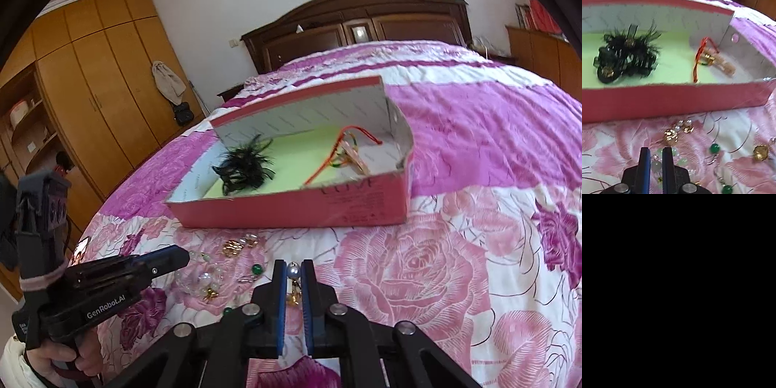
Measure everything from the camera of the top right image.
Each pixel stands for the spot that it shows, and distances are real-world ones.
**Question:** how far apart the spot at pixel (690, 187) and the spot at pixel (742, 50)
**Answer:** 11.0 inches.

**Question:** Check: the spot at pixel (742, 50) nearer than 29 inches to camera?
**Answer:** Yes.

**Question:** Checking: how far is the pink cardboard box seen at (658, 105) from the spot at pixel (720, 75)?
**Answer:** 5.5 inches.

